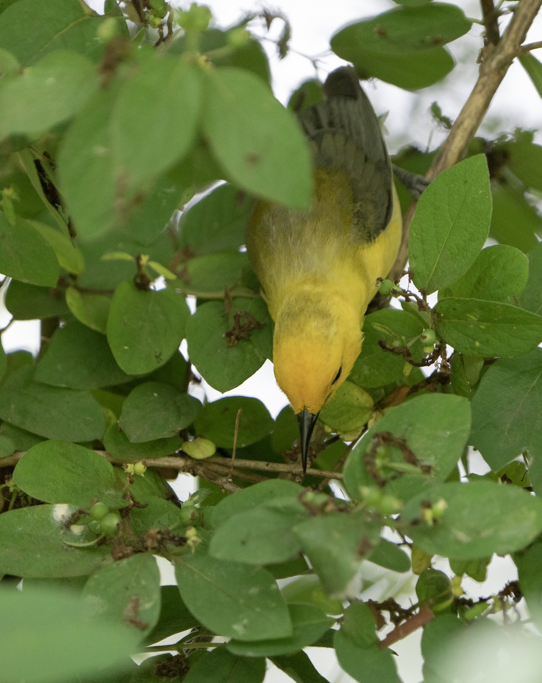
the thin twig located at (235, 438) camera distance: 12 inches
